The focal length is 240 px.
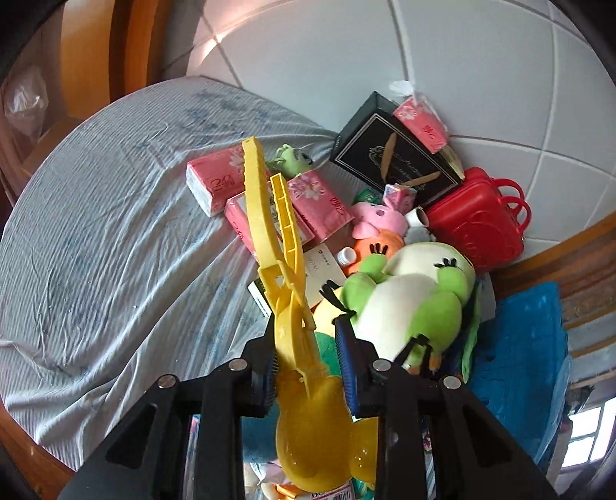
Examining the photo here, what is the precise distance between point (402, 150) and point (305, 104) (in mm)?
268

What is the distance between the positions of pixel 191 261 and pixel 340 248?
0.235 metres

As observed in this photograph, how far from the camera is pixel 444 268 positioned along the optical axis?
0.211 m

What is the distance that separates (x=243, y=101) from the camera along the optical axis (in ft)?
1.493

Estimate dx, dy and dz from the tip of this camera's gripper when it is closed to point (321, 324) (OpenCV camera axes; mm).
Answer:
(16, 44, 160)

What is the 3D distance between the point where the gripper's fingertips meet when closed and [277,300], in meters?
0.032

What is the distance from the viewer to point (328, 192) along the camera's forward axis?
15.25 inches

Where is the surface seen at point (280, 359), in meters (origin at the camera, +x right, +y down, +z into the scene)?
(-0.011, 0.040, 0.092)

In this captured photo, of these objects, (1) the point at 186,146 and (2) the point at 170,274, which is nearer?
(2) the point at 170,274

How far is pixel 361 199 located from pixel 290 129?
0.230 meters

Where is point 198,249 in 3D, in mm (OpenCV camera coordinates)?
(-154, -18, 308)

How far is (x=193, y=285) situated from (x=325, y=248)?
0.662 ft

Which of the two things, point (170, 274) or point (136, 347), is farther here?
point (170, 274)

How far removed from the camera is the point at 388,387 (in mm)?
65

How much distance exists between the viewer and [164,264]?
11.07 inches

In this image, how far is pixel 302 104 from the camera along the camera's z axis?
0.496 meters

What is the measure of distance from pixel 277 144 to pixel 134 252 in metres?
0.341

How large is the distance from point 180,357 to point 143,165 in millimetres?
308

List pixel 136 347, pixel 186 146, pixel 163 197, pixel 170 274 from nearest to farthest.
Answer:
1. pixel 136 347
2. pixel 170 274
3. pixel 163 197
4. pixel 186 146

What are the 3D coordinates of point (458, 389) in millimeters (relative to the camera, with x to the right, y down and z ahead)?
(50, 43, 59)

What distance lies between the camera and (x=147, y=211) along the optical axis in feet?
0.946

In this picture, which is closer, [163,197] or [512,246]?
[163,197]

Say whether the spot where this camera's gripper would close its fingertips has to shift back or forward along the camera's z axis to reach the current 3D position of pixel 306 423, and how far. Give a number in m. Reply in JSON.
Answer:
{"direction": "back", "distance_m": 0.055}

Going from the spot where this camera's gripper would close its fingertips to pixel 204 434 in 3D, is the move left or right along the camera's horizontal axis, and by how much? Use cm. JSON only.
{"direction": "left", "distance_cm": 2.6}

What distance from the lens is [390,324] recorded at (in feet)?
0.654

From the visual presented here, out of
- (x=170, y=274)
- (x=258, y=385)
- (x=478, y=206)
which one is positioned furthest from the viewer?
(x=478, y=206)

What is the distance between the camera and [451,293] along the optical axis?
18.8 centimetres
